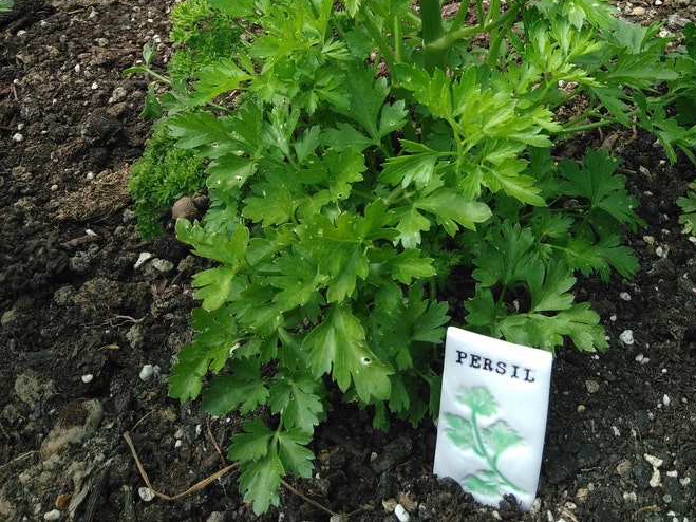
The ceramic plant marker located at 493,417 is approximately 5.1 cm in width.
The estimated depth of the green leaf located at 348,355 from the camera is 59.3 cm.
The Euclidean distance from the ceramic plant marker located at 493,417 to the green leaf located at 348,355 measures 8.4 cm.
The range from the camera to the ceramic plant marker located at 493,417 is 62.3 cm.
